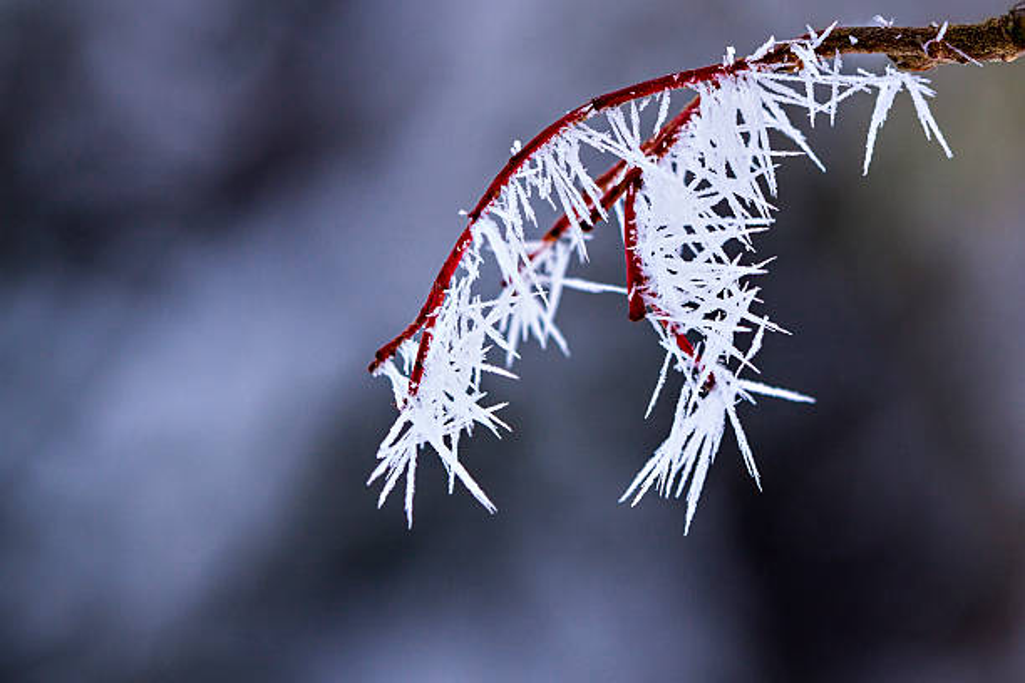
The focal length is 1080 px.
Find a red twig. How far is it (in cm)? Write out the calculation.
Position in the image: (503, 183)
Edges: (372, 370), (737, 62)
Span in pixels = sqrt((737 - 372)**2 + (370 - 62)**2) = 478 px
True span ~ 4.7 cm
Distance = focal length * true span / span in pixels = 1080 * 4.7 / 478 = 10.6 cm
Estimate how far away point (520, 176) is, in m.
0.107
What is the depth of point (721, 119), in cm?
10.7
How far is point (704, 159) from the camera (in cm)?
11.2
